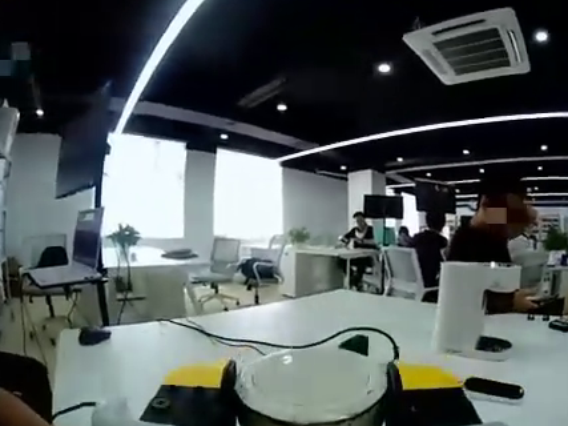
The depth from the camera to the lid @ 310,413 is 70mm.
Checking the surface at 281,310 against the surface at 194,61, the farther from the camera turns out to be the surface at 194,61.
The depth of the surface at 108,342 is 549mm.
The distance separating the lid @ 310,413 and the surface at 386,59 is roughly 3374mm.
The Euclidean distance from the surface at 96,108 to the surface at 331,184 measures 6091mm.
